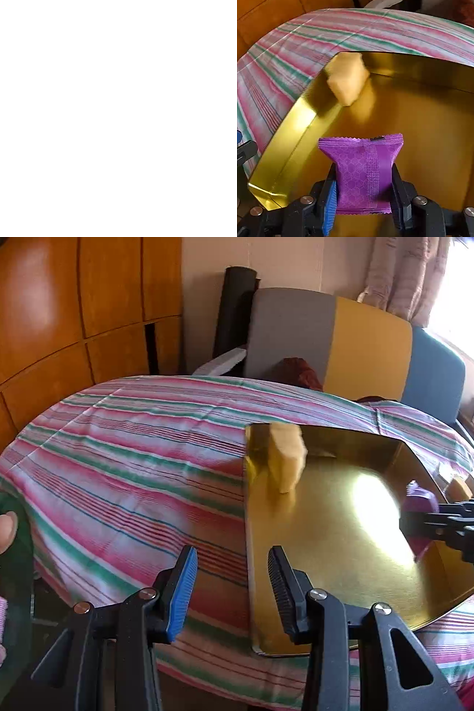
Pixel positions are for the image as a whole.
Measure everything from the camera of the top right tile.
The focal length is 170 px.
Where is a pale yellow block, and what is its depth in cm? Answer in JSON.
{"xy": [347, 80], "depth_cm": 23.7}
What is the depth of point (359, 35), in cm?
40.9
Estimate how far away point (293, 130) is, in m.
0.248
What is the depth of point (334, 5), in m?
0.925
